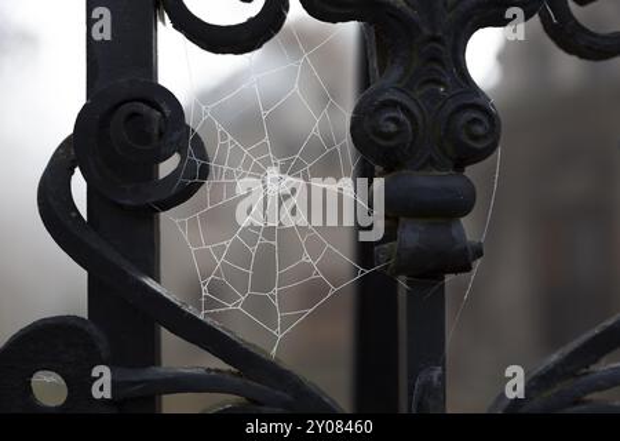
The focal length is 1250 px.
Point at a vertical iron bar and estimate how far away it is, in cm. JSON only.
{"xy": [376, 302], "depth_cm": 73.4}
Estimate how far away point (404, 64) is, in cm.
53.7
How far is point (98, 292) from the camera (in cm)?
54.7
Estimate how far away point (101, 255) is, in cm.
53.5
